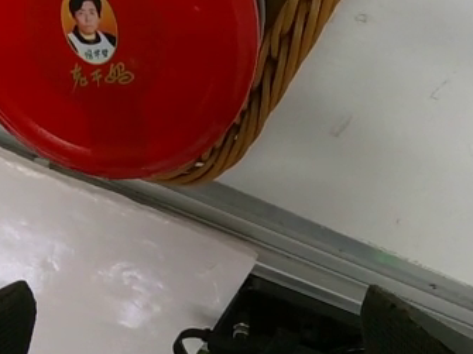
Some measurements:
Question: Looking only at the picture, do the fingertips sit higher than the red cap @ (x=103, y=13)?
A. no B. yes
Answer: A

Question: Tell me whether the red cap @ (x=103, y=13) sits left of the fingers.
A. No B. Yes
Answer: B

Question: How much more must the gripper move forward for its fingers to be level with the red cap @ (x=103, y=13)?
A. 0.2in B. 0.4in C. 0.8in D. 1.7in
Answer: C

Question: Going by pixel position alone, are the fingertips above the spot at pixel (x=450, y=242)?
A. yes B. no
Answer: B

